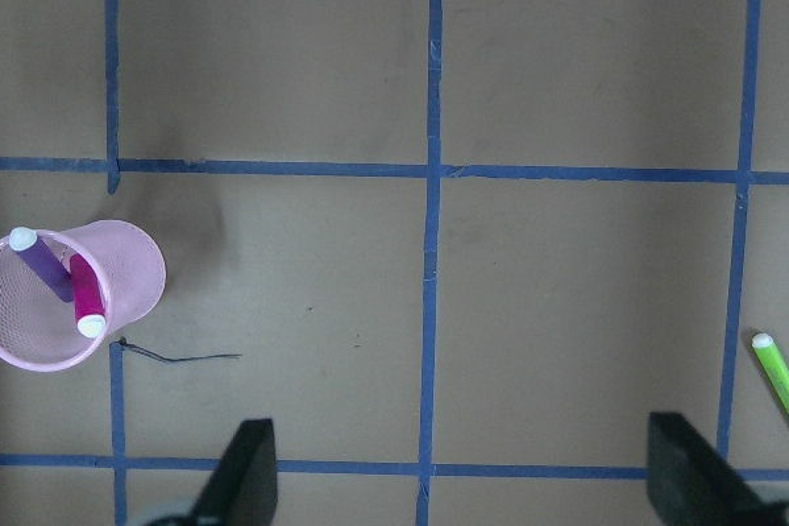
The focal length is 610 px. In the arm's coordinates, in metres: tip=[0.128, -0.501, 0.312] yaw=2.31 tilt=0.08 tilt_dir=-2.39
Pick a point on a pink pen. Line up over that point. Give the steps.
Pink pen: at (86, 288)
Where the gripper would land: (430, 272)
Error right in the image ≈ -0.225 m
Error up in the image ≈ 0.005 m (measured parallel to the ground, though from here the point appears below the landing spot)
Image right, in the arm's axes = (cos(yaw), sin(yaw)) = (cos(2.31), sin(2.31)) = (-0.674, 0.739)
Image up, in the arm's axes = (-sin(yaw), cos(yaw)) = (-0.739, -0.674)
Move = error right × image right + error up × image up = -0.225 × (-0.674, 0.739) + 0.005 × (-0.739, -0.674) = (0.148, -0.170) m
Goal = tip + move = (0.128, -0.501) + (0.148, -0.170) = (0.276, -0.671) m
Distance to move = √(0.148² + (-0.170)²) = 0.225 m
Already lined up (within 0.02 m)? 0.225 ≥ 0.02, so no
